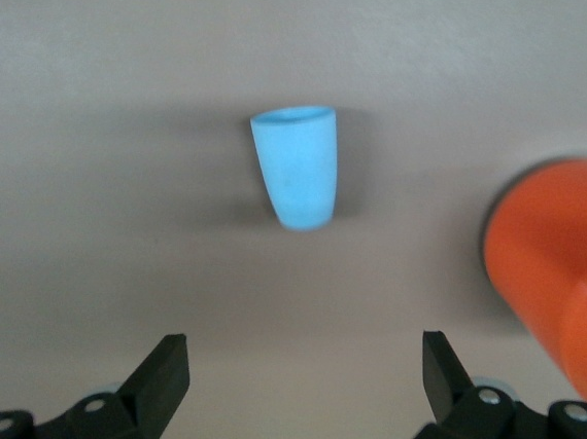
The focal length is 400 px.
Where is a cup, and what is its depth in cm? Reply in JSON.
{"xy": [297, 166], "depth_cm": 34.7}
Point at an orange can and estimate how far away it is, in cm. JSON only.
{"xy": [572, 286], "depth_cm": 27.9}
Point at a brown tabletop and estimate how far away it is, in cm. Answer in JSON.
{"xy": [125, 48], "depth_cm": 38.5}
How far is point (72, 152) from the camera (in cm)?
41.7
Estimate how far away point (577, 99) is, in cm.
38.7
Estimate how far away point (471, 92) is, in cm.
38.8
